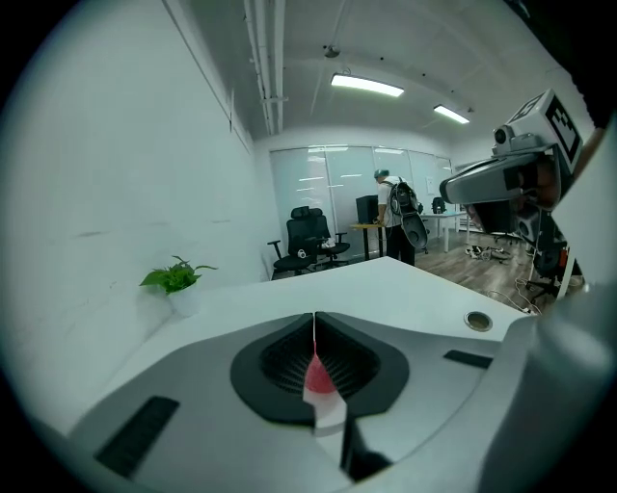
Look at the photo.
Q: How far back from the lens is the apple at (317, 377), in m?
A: 0.18 metres
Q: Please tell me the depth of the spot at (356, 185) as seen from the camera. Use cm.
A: 285 centimetres
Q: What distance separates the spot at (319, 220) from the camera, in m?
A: 2.74 metres
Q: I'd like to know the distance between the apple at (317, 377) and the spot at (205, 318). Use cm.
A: 40 centimetres
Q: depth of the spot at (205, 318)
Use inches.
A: 15 inches
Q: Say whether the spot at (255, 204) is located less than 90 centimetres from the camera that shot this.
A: nope
